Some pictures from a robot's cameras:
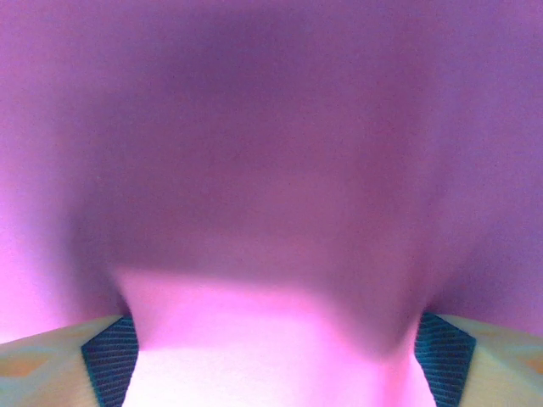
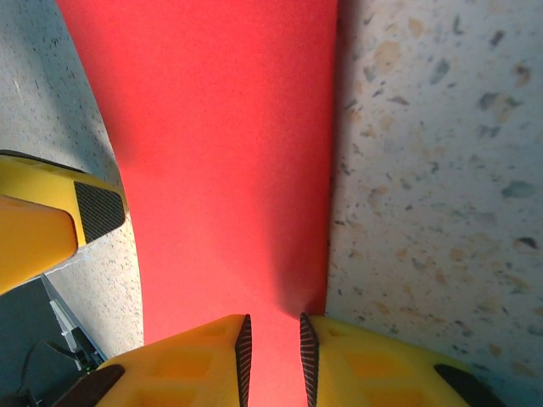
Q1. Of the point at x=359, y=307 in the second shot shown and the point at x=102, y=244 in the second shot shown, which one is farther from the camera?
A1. point at x=102, y=244 in the second shot shown

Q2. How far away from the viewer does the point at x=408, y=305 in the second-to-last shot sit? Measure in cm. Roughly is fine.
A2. 9

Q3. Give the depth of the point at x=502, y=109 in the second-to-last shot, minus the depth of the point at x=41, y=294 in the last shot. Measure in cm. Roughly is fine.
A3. -57

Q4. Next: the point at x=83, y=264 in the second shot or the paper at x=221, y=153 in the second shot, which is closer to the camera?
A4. paper at x=221, y=153 in the second shot

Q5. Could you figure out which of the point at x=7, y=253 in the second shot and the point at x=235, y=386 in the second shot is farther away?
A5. point at x=7, y=253 in the second shot

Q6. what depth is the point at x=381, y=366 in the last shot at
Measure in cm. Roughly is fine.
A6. 7

